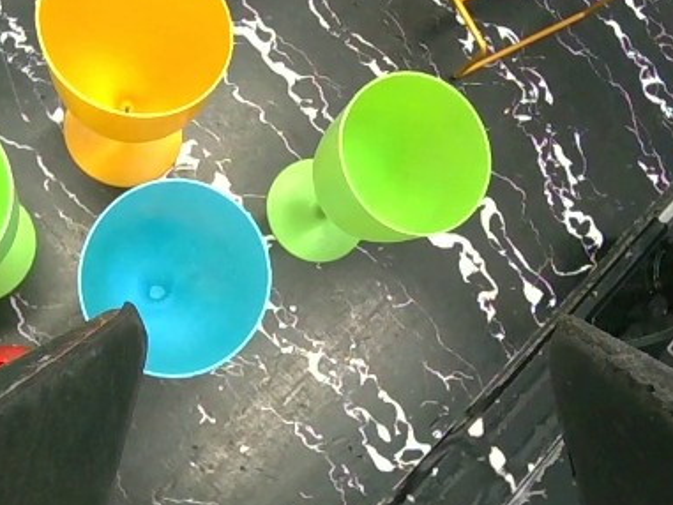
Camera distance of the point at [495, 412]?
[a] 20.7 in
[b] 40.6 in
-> [a]
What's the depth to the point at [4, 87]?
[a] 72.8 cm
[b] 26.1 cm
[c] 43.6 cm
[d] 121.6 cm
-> [c]
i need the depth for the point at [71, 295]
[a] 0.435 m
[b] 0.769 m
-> [a]
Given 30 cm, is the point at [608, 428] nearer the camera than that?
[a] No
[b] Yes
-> [b]
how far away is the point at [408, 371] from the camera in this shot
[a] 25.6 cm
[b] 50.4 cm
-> [b]
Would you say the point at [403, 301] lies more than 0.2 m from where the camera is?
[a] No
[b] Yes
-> [b]
